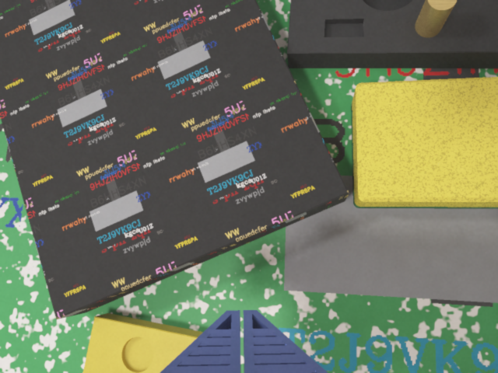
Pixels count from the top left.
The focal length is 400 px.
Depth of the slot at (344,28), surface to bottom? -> about 0.5cm
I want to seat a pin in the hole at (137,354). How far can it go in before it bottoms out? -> about 0.4cm
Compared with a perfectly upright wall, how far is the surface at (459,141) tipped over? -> about 90 degrees
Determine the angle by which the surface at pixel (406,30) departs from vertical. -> about 90 degrees
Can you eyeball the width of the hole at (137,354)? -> about 1.9cm
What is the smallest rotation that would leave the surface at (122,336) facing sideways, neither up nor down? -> about 90 degrees
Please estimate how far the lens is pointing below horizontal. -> about 76 degrees
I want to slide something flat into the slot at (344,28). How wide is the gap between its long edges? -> about 1.2cm
